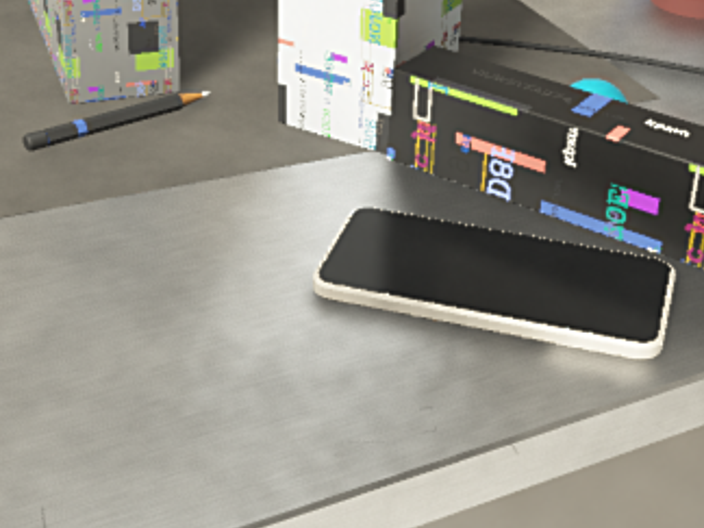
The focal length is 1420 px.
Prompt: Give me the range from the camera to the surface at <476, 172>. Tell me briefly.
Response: Around 704 millimeters.

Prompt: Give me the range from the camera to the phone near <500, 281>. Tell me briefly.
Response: Around 625 millimeters.

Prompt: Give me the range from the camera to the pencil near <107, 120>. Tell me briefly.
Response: Around 745 millimeters.

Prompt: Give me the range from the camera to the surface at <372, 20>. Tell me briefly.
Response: Around 704 millimeters.

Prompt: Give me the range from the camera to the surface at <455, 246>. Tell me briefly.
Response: Around 648 millimeters.

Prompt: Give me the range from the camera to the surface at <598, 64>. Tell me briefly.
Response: Around 847 millimeters.

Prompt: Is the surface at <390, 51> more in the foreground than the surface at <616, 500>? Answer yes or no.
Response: Yes.

